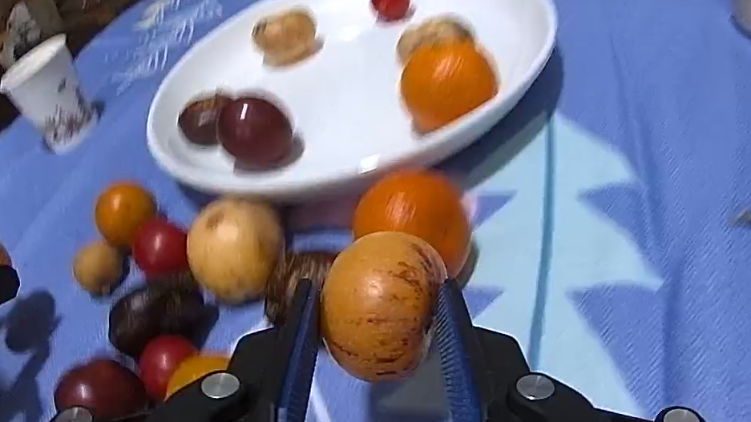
- If both were identical tools, which would look smaller to this wrist camera, the orange near 418,202 or the paper cup?
= the paper cup
- Would cropping away the left half of this picture keep the paper cup in view?
= no
- If the image were spun a whole turn in its own plane, would the orange near 418,202 lie to the left or right of the paper cup?
= right
- If something struck the dark purple fruit near 254,126 on its left as seen in the photo, would the dark purple fruit near 254,126 move toward the edge or the middle of the frame?
= the middle
- If the robot visits the dark purple fruit near 254,126 first and then the orange near 418,202, which way does it travel between them, left or right?
= right
